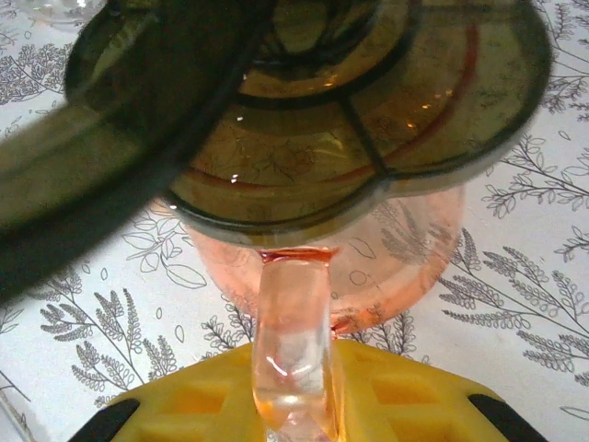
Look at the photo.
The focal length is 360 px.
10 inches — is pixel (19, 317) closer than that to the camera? yes
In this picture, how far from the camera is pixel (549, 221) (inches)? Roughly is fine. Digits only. 5
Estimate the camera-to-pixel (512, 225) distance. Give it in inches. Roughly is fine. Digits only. 6
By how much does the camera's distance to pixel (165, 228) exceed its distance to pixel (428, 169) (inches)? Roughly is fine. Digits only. 4
